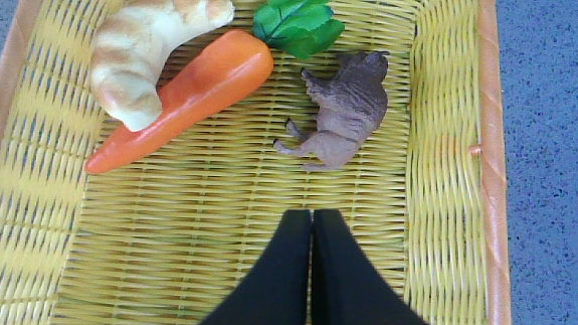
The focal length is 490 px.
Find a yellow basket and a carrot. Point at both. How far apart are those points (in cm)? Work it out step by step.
Yellow basket: pixel (112, 262), depth ≈ 31.9 cm
Carrot: pixel (235, 63), depth ≈ 31.9 cm
Offset across the image ≈ 14.9 cm
Depth offset = 31.9 − 31.9 = 0.0 cm
Distance = √(offset across the image² + depth offset²) = √(14.9² + 0.0²) = 14.9 cm
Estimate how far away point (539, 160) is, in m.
0.348
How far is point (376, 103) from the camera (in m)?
0.324
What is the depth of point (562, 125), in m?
0.355
